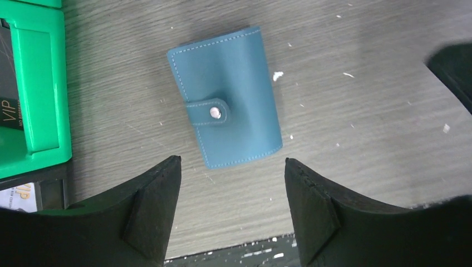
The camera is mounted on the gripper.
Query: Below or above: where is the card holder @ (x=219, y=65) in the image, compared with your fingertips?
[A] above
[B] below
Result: A
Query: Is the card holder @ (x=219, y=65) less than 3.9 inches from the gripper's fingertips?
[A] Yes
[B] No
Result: A
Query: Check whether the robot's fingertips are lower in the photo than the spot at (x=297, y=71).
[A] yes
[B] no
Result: A
